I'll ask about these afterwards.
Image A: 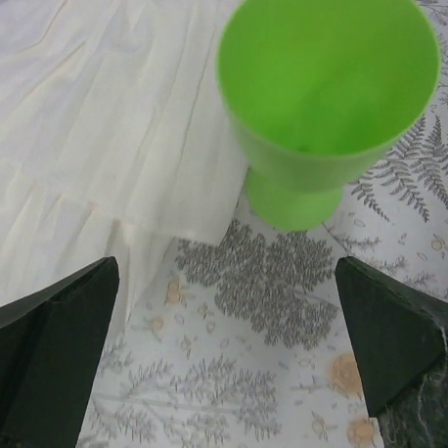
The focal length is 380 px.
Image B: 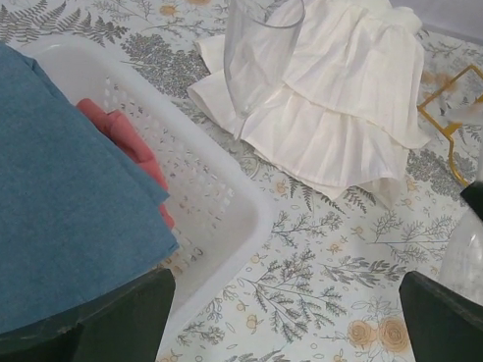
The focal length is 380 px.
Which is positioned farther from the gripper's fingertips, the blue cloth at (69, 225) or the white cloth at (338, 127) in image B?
white cloth

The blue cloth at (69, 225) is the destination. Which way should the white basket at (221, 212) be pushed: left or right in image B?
left

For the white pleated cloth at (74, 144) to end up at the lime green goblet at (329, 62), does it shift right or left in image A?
right

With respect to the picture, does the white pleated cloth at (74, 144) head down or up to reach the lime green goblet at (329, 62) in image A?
up

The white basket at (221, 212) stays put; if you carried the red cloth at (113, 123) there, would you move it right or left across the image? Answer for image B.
right

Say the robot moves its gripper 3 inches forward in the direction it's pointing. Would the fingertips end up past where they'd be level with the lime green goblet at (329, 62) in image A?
no

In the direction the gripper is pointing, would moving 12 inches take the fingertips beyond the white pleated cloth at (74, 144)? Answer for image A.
yes

